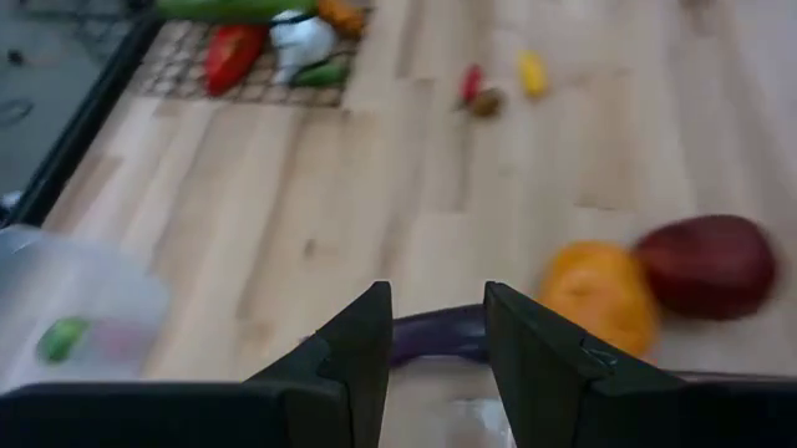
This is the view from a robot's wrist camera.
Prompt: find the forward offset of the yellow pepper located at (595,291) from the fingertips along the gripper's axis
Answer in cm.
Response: Only counting the approach direction, the yellow pepper located at (595,291) is forward of the fingertip plane by 11.4 centimeters.

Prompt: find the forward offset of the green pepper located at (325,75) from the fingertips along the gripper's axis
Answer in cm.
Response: Only counting the approach direction, the green pepper located at (325,75) is forward of the fingertip plane by 35.0 centimeters.

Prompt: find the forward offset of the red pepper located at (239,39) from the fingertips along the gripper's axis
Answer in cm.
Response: Only counting the approach direction, the red pepper located at (239,39) is forward of the fingertip plane by 37.8 centimeters.

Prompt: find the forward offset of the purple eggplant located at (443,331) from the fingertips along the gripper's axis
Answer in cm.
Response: Only counting the approach direction, the purple eggplant located at (443,331) is forward of the fingertip plane by 12.8 centimeters.

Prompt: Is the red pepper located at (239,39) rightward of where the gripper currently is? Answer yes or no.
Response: no

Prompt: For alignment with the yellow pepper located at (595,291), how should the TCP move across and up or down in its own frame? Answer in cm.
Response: The sideways and vertical offset from the gripper's axis to the yellow pepper located at (595,291) is 10.4 centimeters to the right and 6.2 centimeters down.

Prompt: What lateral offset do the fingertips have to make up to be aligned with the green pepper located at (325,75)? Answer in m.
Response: Lining my fingers up with the green pepper located at (325,75) takes a sideways move of 0.091 meters to the left.

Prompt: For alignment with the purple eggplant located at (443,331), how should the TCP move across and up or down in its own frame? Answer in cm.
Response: Aligning the claw with the purple eggplant located at (443,331) in the gripper's own frame takes 1.7 centimeters to the right and 9.8 centimeters down.

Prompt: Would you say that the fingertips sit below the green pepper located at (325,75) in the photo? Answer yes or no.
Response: Yes.

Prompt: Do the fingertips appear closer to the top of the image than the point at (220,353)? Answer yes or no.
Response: Yes.

